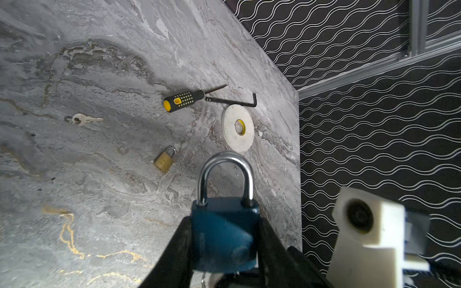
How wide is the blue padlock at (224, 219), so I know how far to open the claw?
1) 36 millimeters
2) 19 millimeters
1)
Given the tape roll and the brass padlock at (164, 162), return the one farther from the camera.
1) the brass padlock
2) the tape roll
2)
